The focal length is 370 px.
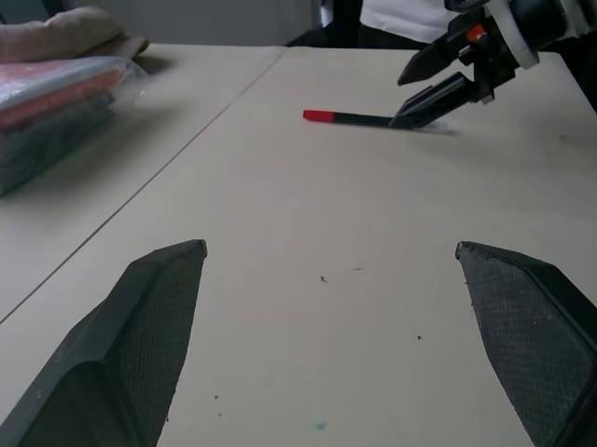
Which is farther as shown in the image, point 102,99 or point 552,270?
point 102,99

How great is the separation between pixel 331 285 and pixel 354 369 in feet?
0.170

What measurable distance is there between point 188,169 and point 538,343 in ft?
0.959

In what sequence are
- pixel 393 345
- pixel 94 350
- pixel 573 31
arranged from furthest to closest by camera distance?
1. pixel 573 31
2. pixel 393 345
3. pixel 94 350

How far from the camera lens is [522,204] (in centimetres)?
25.3

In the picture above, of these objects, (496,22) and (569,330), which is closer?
(569,330)

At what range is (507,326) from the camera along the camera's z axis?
7.9 centimetres

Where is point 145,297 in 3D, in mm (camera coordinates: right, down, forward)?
(-28, 13, 67)

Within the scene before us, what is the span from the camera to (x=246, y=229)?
0.829 ft

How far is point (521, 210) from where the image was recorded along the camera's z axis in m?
0.248

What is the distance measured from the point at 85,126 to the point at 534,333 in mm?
393

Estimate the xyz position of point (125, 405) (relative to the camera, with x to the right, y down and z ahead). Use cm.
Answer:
(-2.8, 3.0, 6.0)

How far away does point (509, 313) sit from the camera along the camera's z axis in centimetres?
7.8

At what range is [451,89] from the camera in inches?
11.07

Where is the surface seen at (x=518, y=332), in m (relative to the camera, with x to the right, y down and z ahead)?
(0.046, 0.022, 0.075)

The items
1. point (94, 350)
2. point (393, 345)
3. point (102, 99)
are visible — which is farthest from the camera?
point (102, 99)

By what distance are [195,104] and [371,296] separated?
31.2 cm

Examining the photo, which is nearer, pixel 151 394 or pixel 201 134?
pixel 151 394

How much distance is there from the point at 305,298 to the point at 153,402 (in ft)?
0.470

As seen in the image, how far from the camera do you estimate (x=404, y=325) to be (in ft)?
0.630

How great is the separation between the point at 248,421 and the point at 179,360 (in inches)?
3.83

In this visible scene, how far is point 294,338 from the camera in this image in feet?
0.623

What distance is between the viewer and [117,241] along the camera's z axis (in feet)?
0.828
